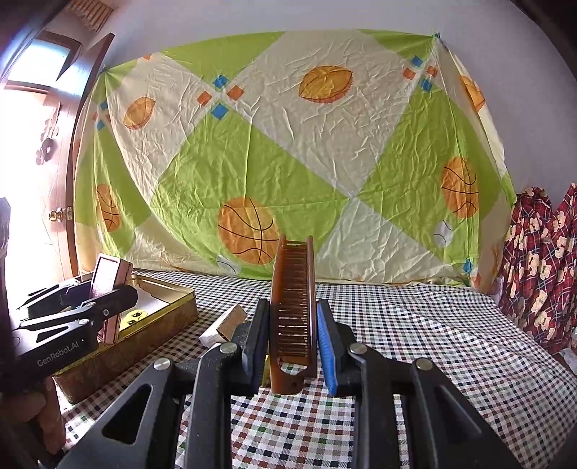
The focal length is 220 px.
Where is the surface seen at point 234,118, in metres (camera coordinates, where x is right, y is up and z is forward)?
(-0.138, 0.316, 0.462)

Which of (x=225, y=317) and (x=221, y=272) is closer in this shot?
(x=225, y=317)

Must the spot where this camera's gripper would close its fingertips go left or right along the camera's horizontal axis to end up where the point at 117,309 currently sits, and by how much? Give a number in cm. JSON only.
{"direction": "left", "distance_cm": 13.2}

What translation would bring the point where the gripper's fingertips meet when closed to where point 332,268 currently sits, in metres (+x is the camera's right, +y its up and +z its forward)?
(0.096, -0.010, 0.383)

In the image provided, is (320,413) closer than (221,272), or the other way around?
(320,413)

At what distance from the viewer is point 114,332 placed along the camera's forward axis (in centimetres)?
12.7

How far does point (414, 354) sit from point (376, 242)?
0.945ft

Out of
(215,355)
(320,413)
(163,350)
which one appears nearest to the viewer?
(215,355)

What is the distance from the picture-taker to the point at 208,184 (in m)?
0.50

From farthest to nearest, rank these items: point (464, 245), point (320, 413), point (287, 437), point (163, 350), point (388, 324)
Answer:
point (464, 245), point (388, 324), point (163, 350), point (320, 413), point (287, 437)

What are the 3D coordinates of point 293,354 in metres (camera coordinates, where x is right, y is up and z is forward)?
(0.001, -0.051, 0.099)

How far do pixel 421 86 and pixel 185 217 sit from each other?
725 millimetres

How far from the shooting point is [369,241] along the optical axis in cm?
48.6

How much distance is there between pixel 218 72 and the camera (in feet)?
1.44

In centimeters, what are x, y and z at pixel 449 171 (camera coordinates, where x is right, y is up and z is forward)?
(39.8, 19.5, 43.0)

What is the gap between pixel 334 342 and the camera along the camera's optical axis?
0.267 feet

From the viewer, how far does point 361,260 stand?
1.631ft

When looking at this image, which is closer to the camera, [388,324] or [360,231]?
[388,324]

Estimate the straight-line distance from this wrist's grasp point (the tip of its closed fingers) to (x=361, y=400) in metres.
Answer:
0.08

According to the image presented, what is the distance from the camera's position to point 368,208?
1.553ft

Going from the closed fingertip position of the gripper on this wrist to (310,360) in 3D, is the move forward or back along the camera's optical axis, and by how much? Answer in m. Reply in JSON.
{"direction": "back", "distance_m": 0.032}

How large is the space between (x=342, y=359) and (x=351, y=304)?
365mm

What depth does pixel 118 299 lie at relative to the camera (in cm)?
12.8

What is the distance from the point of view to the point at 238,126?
465 millimetres

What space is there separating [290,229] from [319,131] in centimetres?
23.9

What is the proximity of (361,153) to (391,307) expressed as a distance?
0.34 metres

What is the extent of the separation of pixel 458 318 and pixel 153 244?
2.560 ft
